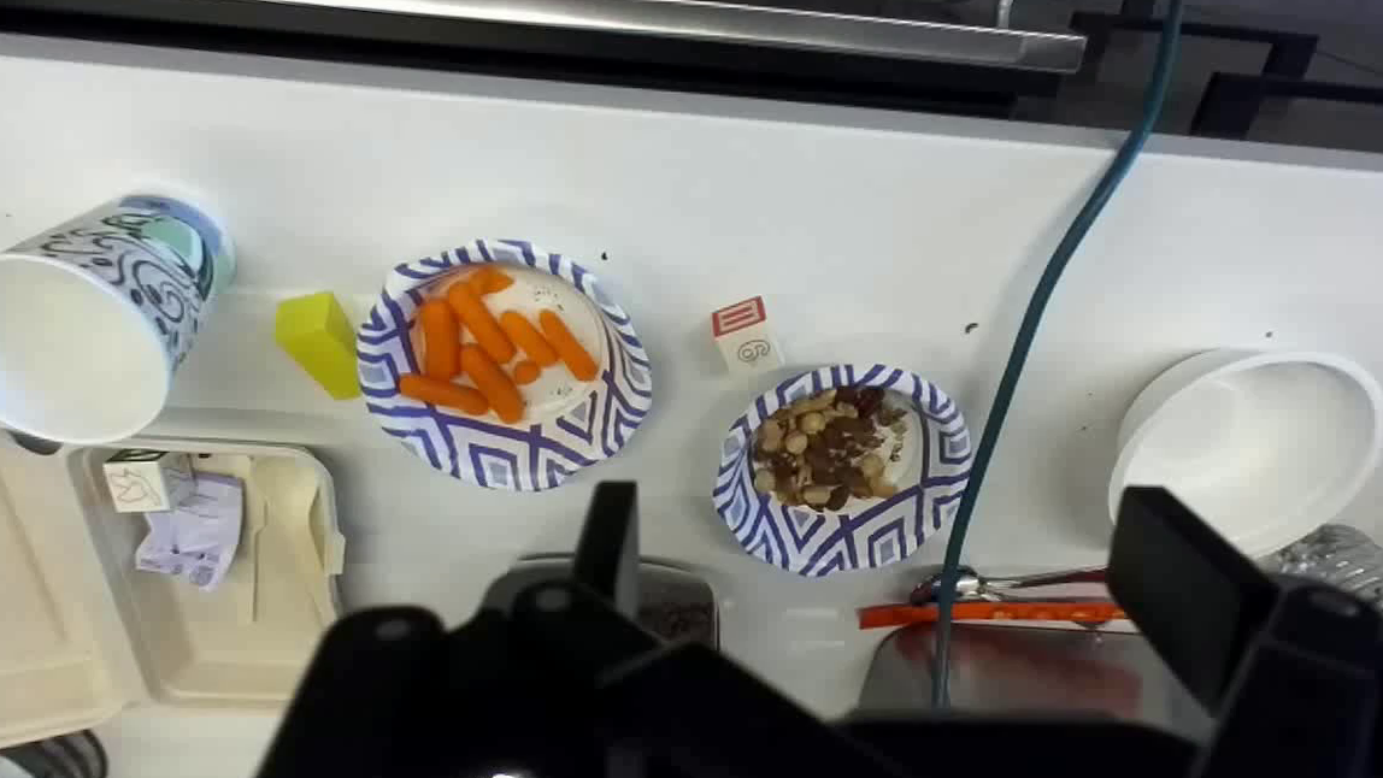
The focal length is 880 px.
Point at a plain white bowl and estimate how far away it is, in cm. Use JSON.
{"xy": [1260, 451], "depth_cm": 55.0}
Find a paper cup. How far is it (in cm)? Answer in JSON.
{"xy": [86, 312], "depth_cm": 36.1}
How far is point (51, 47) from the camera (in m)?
0.40
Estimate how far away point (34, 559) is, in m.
0.55
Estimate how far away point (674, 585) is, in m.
0.53
